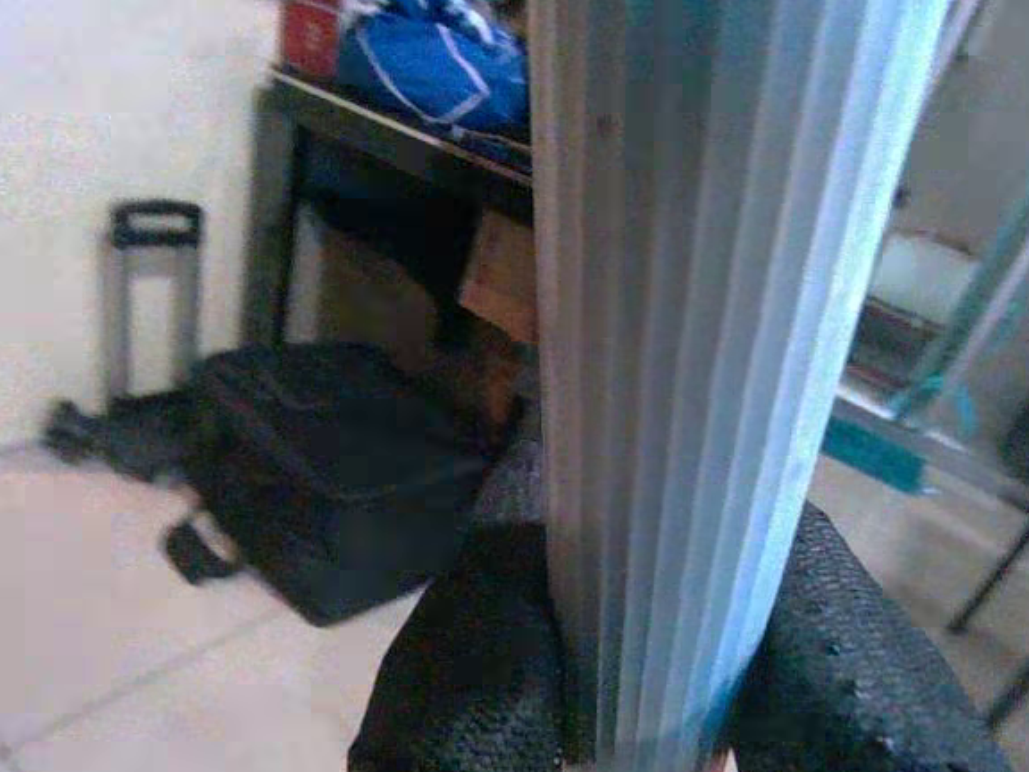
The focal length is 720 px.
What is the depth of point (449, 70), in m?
1.054
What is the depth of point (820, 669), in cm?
6.1
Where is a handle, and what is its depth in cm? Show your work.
Pixel: (133, 220)
Endpoints: (110, 225), (203, 221)
Size in pixels = √((203 − 110)² + (225 − 221)²) = 93 px
Physical size ≈ 13.5 cm
Distance from the camera = focal length × physical size ÷ size in pixels = 720 × 13.5 ÷ 93 = 104.5 cm
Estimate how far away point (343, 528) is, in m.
0.933
